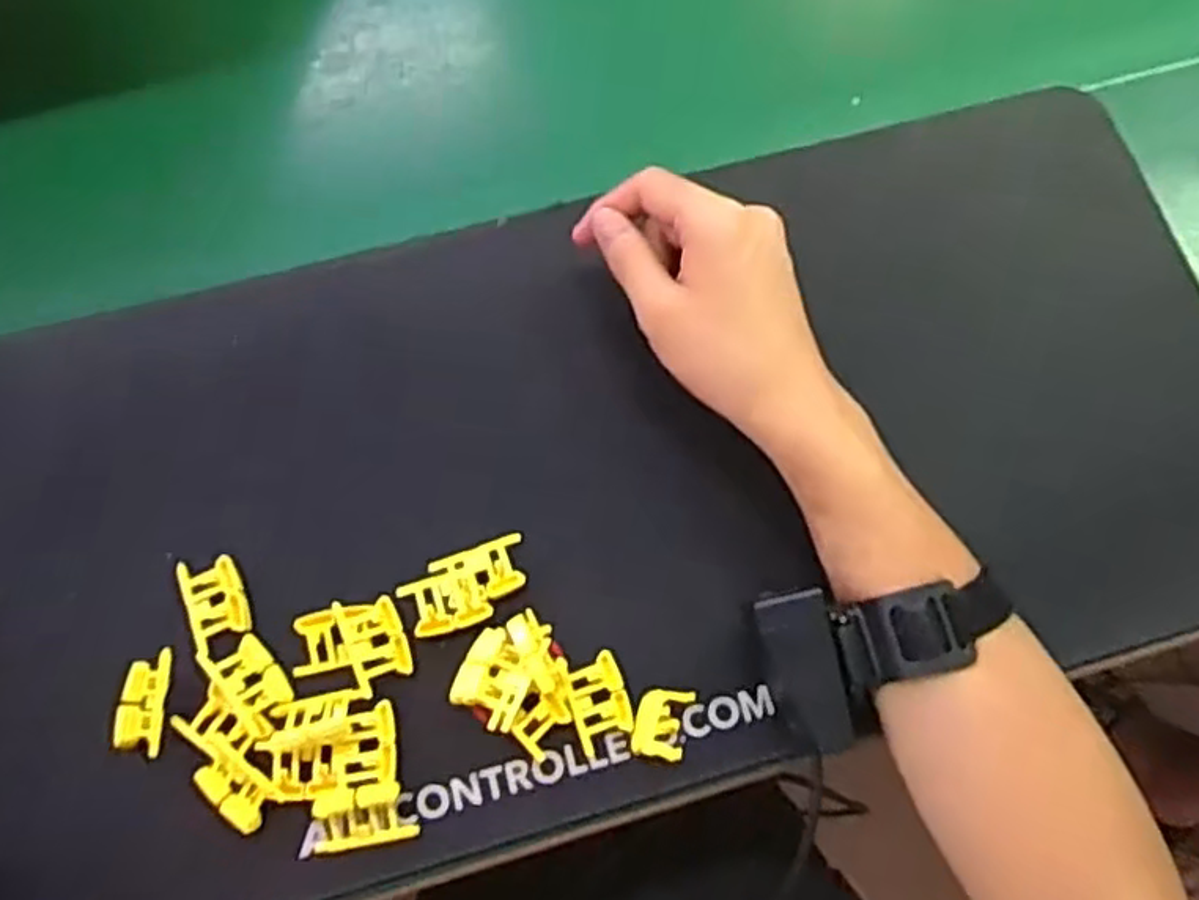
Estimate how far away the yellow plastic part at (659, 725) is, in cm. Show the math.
Edge pixels: (669, 689), (653, 758)
Physical span ≈ 3.2 cm
Apparent span = √((669 - 653)² + (758 - 689)²) = 71 px
Focal length ≈ 950 px
Distance from the camera = focal length · physical span / apparent span = 950 · 3.2 / 71 = 42.8 cm
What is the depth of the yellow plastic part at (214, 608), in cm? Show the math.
Edge pixels: (180, 562), (203, 648)
Physical span ≈ 4.1 cm
Apparent span = √((203 - 180)² + (648 - 562)²) = 89 px
Distance from the camera = focal length · physical span / apparent span = 950 · 4.1 / 89 = 43.8 cm
